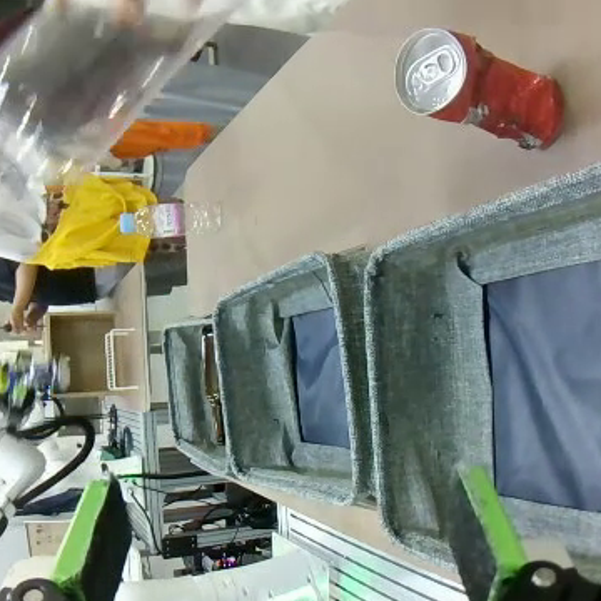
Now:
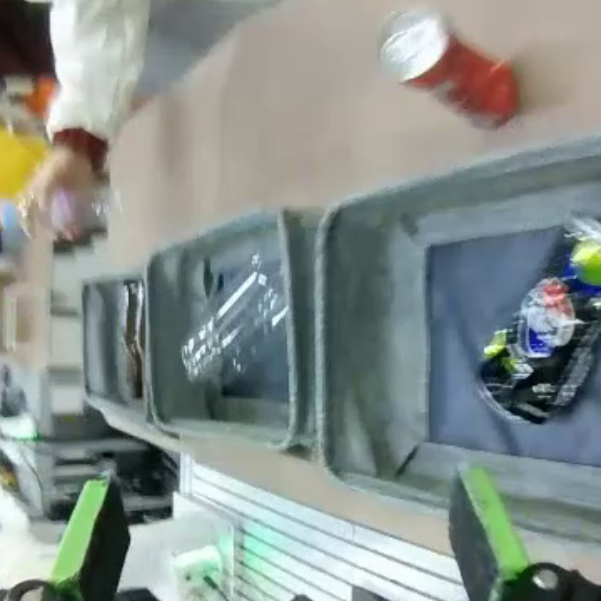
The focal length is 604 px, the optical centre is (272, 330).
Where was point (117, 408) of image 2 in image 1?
[204, 455]
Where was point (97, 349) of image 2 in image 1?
[183, 396]
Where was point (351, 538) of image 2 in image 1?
[440, 579]
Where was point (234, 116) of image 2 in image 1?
[290, 153]
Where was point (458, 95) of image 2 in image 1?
[494, 121]
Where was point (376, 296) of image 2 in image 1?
[434, 341]
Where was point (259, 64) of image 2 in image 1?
[308, 97]
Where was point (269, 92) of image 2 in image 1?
[320, 126]
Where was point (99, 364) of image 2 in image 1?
[186, 411]
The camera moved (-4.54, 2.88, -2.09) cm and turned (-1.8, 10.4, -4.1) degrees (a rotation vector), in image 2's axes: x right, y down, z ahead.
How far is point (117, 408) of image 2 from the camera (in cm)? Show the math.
In image 1: (204, 455)
Lens distortion: small
Corrected for the turn = (204, 455) rotated by (1.8, -10.4, 4.1) degrees = (82, 430)
Disparity in x = 82 - 117 = -35 px
Pixels from centre = 82 - 272 = -190 px
Depth = (focal length * move right - pixels from centre * move ahead) / disparity = (604 * (-4.54) - (-190) * (-2.09)) / (-35) = (-2742.16 - 397.1) / (-35) = -3139.26 / (-35) = 89.7 cm
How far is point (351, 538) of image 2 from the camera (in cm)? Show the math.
In image 1: (440, 579)
Lens distortion: too large to triangulate
Depth ≈ 77.0 cm
